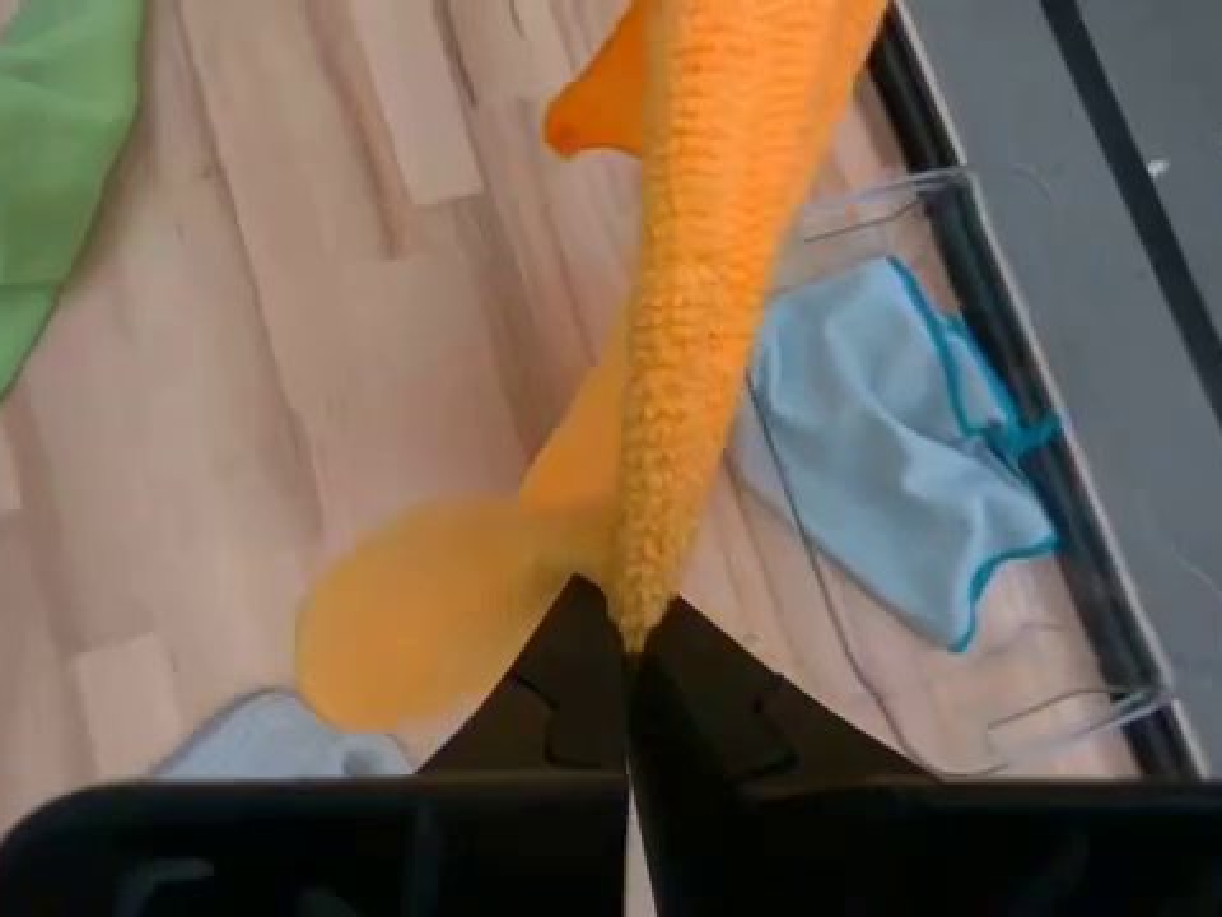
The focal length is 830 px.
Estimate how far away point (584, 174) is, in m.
0.48
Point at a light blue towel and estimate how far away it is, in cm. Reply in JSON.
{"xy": [892, 459], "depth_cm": 42.9}
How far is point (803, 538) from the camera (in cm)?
45.9
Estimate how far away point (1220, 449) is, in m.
1.48
